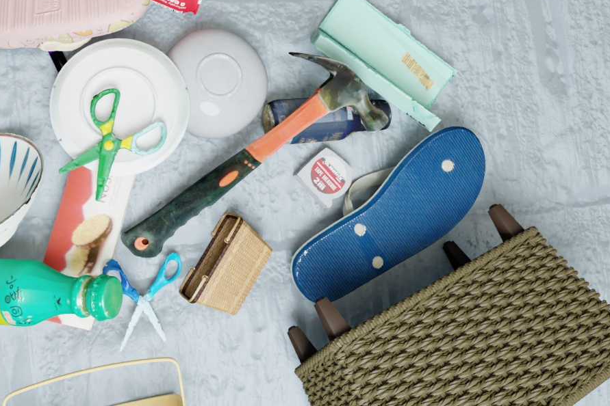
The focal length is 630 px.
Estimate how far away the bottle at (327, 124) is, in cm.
78.2
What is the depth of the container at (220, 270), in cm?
74.3
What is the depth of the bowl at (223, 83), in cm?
75.1
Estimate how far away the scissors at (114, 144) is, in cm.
68.2
